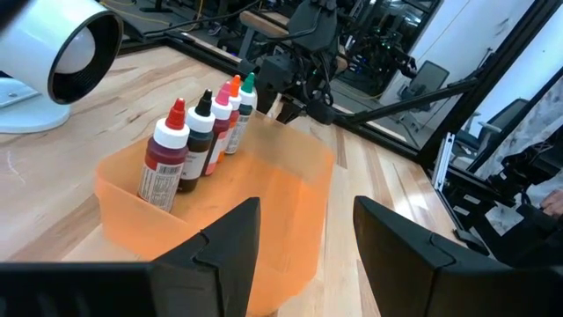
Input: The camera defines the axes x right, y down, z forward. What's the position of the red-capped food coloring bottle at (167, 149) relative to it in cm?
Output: -9.8, -1.0, 24.0
